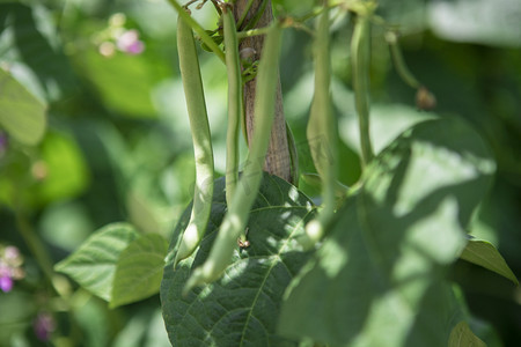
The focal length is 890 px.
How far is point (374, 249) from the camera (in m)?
0.369
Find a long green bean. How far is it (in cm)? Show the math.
Pixel: (251, 167)
Edges: (214, 280), (279, 26)
Size in pixels = √((279 - 214)² + (280 - 26)²) = 262 px
True size ≈ 11.4 cm
Depth = focal length · true size / size in pixels = 890 · 11.4 / 262 = 38.7 cm
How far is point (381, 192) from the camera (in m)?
0.385
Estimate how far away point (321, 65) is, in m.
0.384
